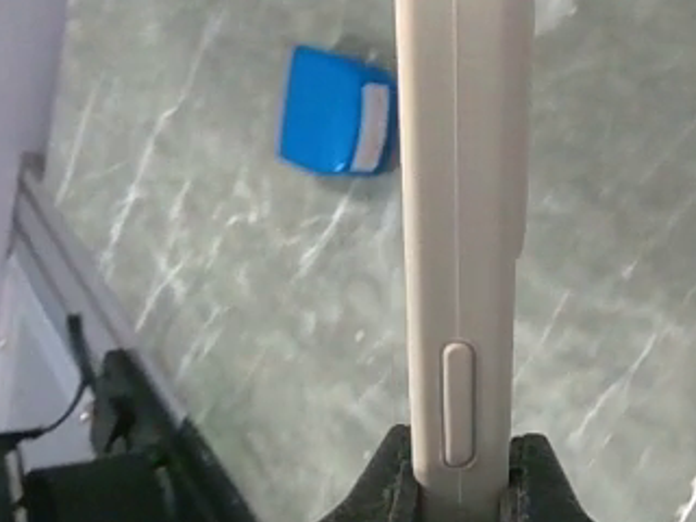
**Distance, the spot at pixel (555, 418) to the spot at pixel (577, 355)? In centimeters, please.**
2.1 centimetres

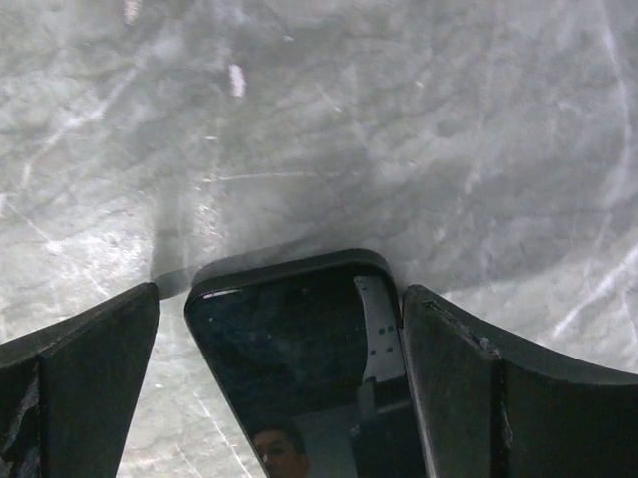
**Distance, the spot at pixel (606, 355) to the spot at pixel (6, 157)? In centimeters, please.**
22.5 centimetres

